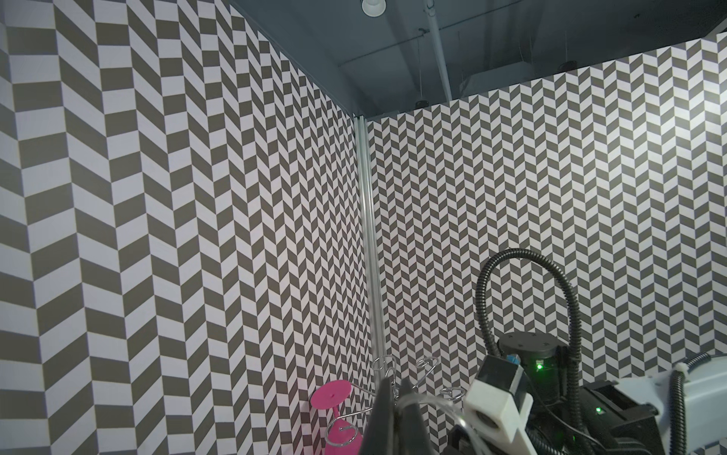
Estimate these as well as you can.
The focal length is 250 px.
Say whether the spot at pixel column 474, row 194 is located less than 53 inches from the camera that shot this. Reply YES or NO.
YES.
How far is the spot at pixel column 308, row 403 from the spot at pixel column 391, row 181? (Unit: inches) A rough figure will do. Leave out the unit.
22
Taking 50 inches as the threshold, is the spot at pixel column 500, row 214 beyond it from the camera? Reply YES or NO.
NO.
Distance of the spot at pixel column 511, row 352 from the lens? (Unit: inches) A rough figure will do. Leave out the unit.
10
